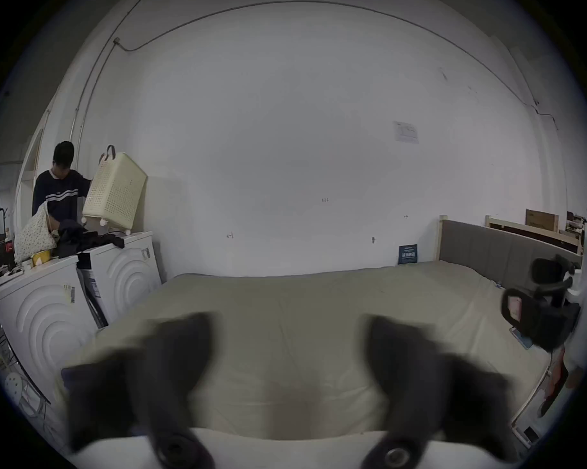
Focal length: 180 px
Q: What distance is point (371, 140) from the camera at? No need to be exact.
A: About 107 cm.
Q: I want to know how far point (144, 139) is from the camera. No need to be exact.
A: About 104 cm.
Q: Compare the depth of point (436, 204) and point (254, 327). Which is farther?
A: Point (436, 204).
